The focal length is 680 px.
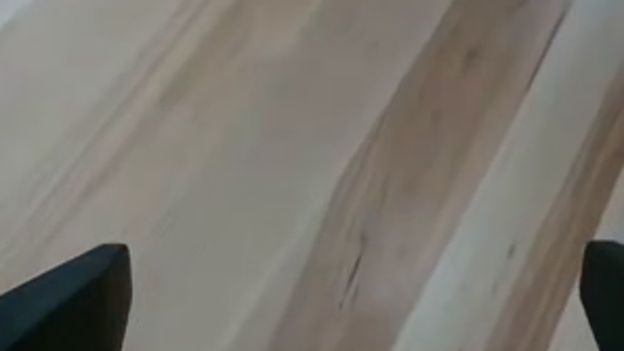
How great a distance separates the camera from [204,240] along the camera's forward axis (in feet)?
0.739

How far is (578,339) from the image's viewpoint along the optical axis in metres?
0.229

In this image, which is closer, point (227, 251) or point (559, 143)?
point (227, 251)

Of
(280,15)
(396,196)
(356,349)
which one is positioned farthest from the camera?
(280,15)

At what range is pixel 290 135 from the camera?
0.806ft

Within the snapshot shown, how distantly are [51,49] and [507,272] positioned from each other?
18.2 cm

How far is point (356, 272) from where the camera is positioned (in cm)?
22.8

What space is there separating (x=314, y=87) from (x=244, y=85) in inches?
1.02

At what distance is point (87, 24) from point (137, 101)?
0.129 ft

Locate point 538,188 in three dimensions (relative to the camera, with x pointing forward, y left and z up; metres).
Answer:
(0.251, -0.083, -0.004)

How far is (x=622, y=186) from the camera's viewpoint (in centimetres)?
25.6

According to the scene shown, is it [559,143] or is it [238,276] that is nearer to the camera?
[238,276]

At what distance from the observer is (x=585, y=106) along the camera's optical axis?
269 mm

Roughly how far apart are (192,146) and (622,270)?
0.168m

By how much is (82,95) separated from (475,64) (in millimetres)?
151

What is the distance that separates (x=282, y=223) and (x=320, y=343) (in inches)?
1.64

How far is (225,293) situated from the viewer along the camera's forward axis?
21.9cm

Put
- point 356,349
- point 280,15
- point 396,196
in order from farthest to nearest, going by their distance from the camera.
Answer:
point 280,15
point 396,196
point 356,349

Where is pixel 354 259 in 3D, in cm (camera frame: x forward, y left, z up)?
(23.0, -1.4, -2.8)

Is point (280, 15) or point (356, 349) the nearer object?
point (356, 349)

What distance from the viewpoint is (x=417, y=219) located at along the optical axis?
239 mm

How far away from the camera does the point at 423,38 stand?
0.891 ft

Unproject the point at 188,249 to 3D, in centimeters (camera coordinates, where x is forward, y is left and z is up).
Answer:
(22.4, 4.1, -2.4)
